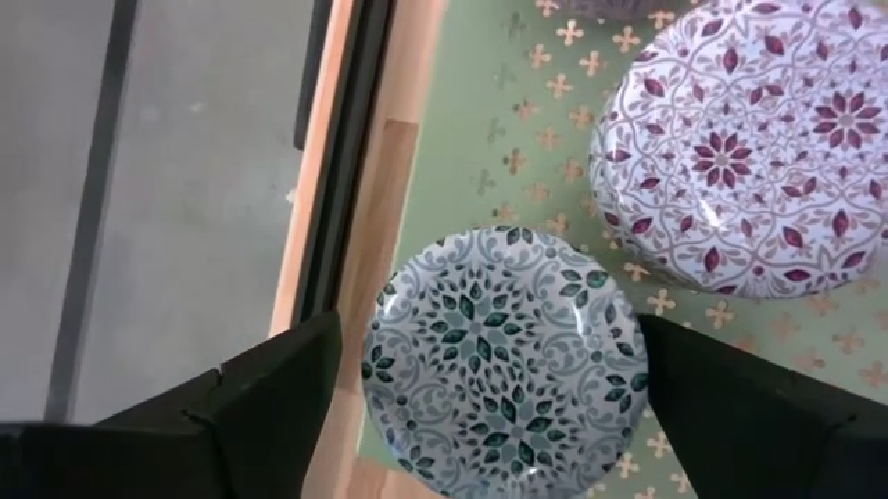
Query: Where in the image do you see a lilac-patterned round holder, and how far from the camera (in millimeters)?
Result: <748, 144>, 92 mm
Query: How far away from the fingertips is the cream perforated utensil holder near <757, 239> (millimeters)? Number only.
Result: No cream perforated utensil holder in view.
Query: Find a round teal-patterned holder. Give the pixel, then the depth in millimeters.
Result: <507, 363>, 86 mm
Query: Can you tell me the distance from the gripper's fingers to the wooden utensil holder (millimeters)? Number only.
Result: Can't see any wooden utensil holder.
